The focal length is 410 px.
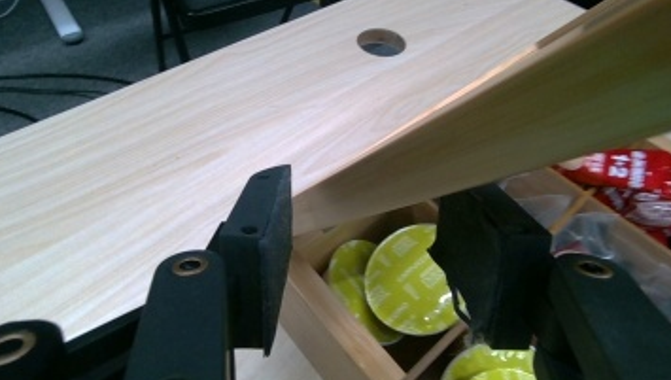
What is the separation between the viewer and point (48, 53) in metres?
1.35

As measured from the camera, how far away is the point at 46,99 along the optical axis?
4.011ft

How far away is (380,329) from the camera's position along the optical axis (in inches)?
7.70

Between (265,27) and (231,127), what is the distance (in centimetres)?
129.5

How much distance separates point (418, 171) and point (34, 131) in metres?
0.35

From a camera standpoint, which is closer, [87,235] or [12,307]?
[12,307]

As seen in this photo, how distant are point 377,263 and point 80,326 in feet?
0.56

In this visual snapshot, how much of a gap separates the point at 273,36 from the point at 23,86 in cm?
124.6

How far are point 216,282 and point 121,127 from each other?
302 mm

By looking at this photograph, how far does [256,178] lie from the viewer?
3.87 inches

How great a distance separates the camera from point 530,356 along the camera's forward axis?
6.96 inches

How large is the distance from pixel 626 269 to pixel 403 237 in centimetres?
11.2

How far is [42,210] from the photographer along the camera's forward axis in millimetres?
270

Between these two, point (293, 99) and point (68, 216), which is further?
point (293, 99)

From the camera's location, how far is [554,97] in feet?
0.16

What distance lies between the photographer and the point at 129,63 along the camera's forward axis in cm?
134.6

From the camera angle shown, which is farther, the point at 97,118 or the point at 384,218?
the point at 97,118

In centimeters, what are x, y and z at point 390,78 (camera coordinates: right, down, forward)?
(5.1, -10.4, 37.9)

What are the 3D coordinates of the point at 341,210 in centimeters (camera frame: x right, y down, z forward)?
(0.1, 0.5, 10.4)

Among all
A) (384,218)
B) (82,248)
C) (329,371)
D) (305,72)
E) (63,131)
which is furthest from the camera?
(305,72)

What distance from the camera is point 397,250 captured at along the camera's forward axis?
199 mm

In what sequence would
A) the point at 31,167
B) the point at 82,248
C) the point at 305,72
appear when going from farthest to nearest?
the point at 305,72 > the point at 31,167 > the point at 82,248

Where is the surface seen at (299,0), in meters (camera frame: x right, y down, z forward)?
(-0.086, -0.454, 0.971)
